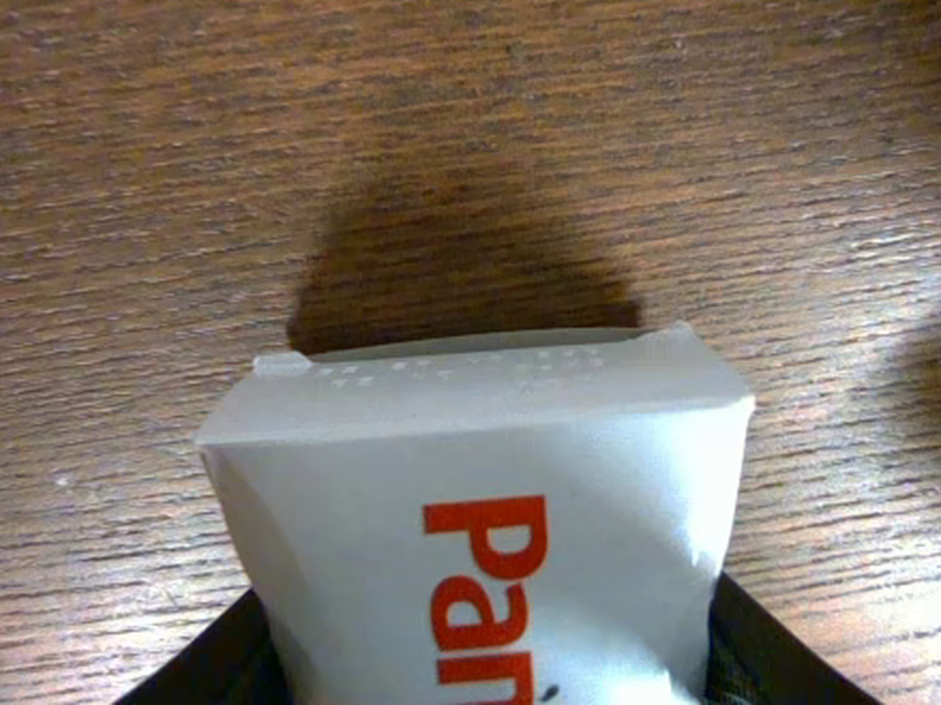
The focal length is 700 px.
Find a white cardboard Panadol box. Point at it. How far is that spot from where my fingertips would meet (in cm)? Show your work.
Where the fingertips would meet: at (494, 566), depth ~ 9.5 cm
White cardboard Panadol box: at (479, 483), depth ~ 6.4 cm
Ahead = object depth - fingertip depth = 6.4 - 9.5 = -3.1 cm
Right of the fingertips ~ -0.1 cm
Down from the fingertips ~ -1.9 cm
Straight-line distance = sqrt(ahead**2 + right**2 + down**2) = sqrt((-3.1)**2 + (-0.1)**2 + (-1.9)**2) = 3.6 cm
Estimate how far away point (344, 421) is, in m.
0.06
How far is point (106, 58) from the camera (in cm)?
7.5
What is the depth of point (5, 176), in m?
0.08
